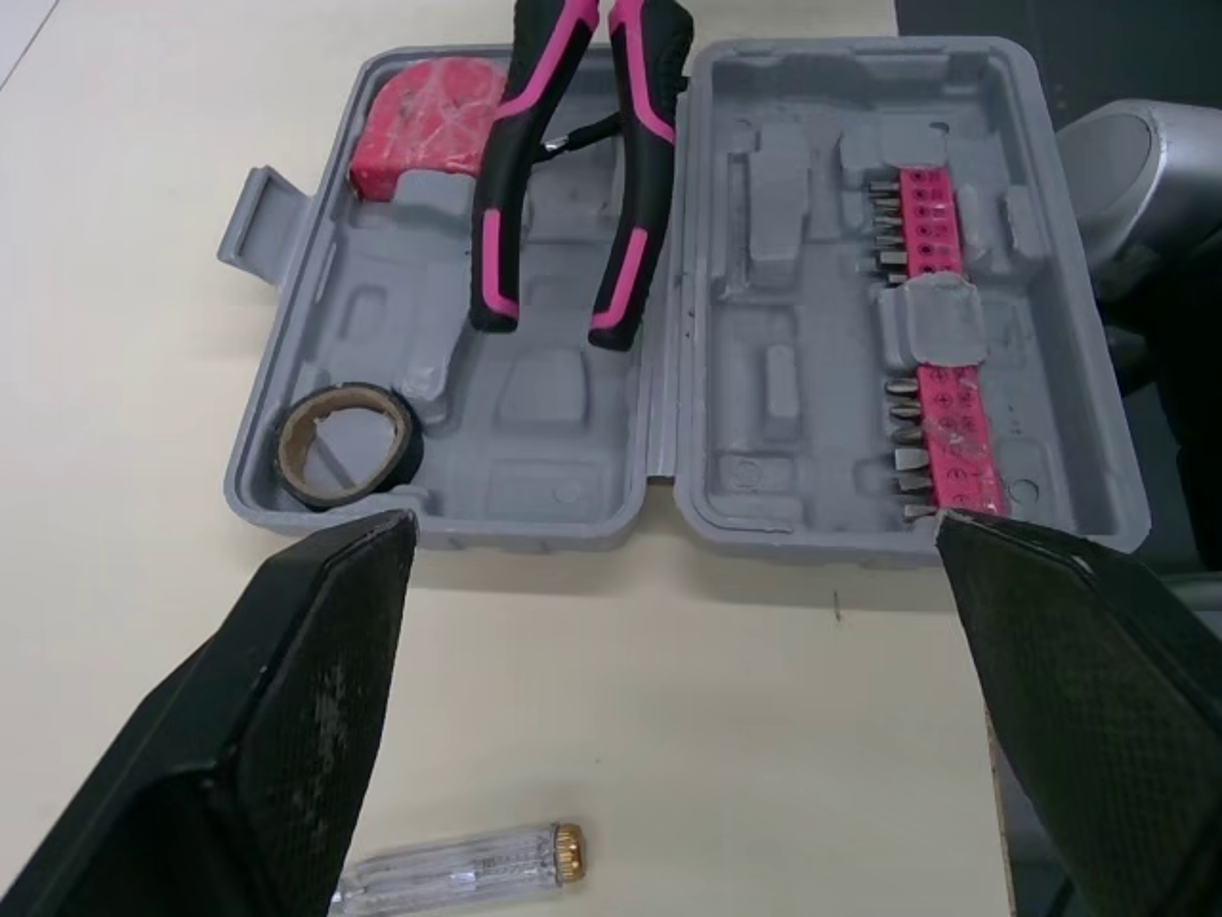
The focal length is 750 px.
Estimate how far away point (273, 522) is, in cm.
20.8
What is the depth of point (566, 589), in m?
0.211
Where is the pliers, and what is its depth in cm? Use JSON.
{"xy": [554, 29], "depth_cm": 20.2}
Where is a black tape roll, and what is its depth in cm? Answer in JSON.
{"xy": [298, 430], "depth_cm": 22.6}
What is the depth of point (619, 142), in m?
0.270
